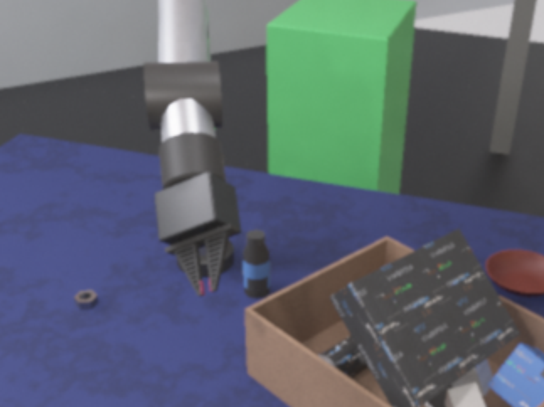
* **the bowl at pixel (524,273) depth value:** 131 cm
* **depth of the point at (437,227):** 147 cm
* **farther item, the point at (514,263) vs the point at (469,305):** The point at (514,263)
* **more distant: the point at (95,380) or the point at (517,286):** The point at (517,286)
